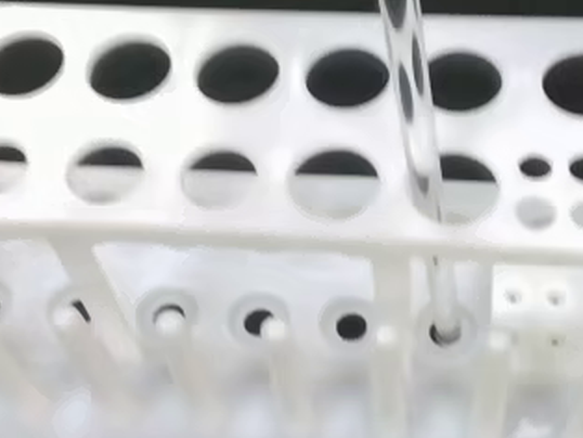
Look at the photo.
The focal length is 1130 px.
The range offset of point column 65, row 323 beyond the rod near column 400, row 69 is 5.0 centimeters.
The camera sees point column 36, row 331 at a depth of 35.4 centimeters.
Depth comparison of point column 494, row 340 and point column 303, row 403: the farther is point column 303, row 403.
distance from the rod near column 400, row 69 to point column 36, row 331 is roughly 17.1 centimeters
